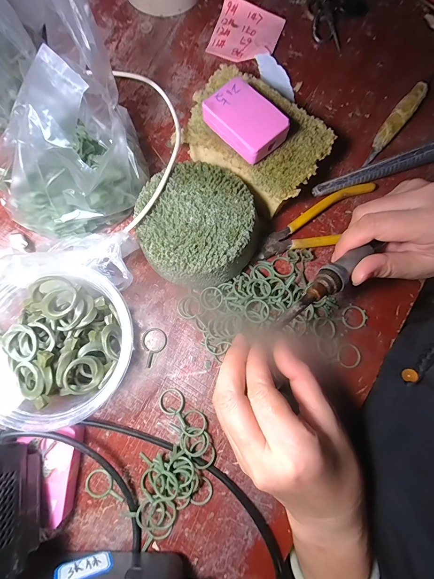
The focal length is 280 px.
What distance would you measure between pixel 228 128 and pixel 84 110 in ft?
0.388

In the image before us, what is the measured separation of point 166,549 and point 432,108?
50.8 centimetres

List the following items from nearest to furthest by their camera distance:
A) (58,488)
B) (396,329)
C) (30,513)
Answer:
(30,513) < (58,488) < (396,329)

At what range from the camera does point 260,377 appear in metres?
0.185

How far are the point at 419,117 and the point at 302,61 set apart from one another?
0.479ft

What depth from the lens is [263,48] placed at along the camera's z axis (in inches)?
12.47

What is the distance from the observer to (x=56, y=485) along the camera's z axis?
216mm

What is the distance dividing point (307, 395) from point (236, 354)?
5.7 cm

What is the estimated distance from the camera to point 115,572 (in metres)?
0.197

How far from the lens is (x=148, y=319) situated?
262mm

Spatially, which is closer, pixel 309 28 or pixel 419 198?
pixel 419 198

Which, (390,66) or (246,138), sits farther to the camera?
(390,66)

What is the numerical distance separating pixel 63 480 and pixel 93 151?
28.2 centimetres

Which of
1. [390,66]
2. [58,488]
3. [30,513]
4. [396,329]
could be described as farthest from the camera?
[390,66]

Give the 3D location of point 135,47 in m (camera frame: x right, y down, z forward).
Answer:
(-0.093, -0.278, 0.321)

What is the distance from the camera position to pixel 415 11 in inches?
13.37

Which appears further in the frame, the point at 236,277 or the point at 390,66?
the point at 390,66

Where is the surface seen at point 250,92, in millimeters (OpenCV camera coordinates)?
(29, -170, 241)

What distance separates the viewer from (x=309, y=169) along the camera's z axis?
0.830 ft

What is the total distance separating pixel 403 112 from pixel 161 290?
323mm

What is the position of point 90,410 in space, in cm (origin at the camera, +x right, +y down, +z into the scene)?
(-8.4, 8.1, 18.6)

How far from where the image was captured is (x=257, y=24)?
329 millimetres

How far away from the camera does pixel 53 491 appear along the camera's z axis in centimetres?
21.6
